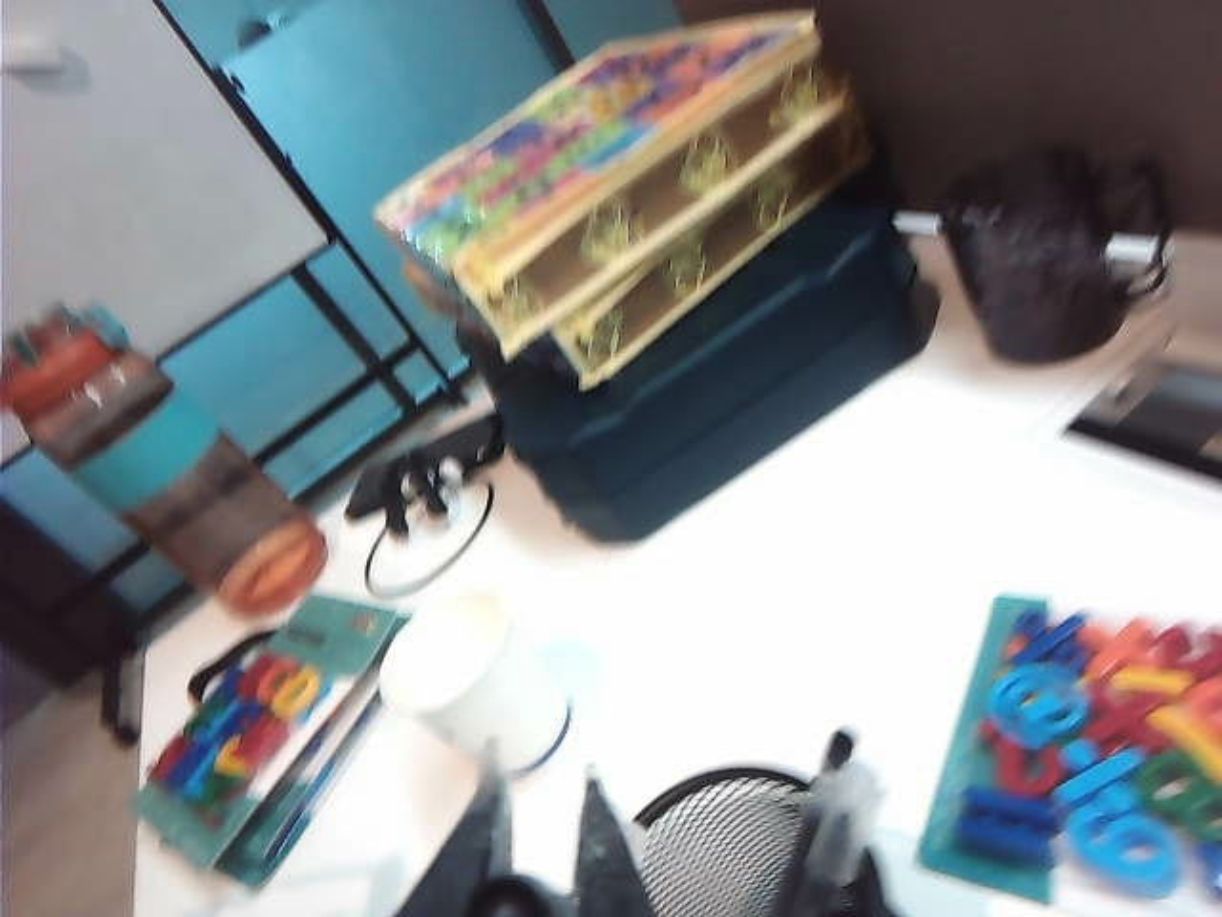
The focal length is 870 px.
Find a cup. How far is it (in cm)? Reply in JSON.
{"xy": [464, 673], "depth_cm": 40.0}
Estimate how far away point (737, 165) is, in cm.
53.3
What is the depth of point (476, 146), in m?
0.76
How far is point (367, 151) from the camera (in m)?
2.72
